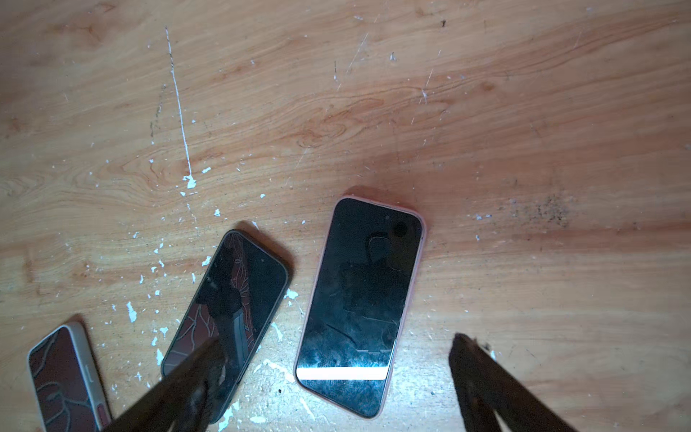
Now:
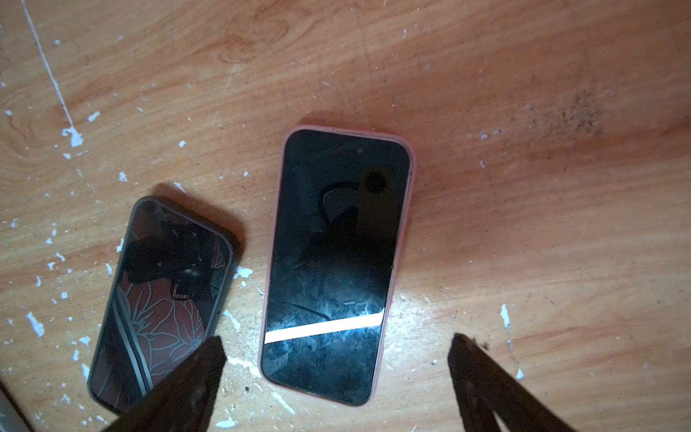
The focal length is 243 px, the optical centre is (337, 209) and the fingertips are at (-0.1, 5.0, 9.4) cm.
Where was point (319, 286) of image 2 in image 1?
[347, 313]
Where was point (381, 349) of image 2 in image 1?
[390, 372]
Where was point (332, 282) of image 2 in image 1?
[358, 310]
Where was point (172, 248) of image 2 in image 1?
[244, 269]
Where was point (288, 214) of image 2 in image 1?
[331, 255]
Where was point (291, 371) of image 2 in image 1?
[318, 379]
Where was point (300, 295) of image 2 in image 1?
[333, 318]
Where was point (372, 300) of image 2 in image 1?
[387, 329]
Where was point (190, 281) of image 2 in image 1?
[251, 296]
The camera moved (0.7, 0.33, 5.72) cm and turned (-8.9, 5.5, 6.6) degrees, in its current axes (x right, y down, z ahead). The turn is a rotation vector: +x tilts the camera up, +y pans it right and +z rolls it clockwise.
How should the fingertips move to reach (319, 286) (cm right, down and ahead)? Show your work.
In image 1: (347, 313)
Lens distortion: small, but non-square pixels can throw off triangulation
Depth ≈ 14.3 cm
Right of the camera ≈ -1.1 cm
Down from the camera ≈ 4.3 cm
Offset = (right, down, depth) − fingertips = (-1.1, 4.3, 14.3) − (-0.1, 5.0, 9.4) = (-1.0, -0.7, 4.9) cm
Between the fingers? no
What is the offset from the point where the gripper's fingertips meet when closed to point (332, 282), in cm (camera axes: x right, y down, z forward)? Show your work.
In image 1: (358, 310)
Lens distortion: small, but non-square pixels can throw off triangulation
Depth ≈ 14.2 cm
Right of the camera ≈ -0.3 cm
Down from the camera ≈ 4.0 cm
Offset = (right, down, depth) − fingertips = (-0.3, 4.0, 14.2) − (-0.1, 5.0, 9.4) = (-0.2, -1.0, 4.8) cm
Between the fingers? no
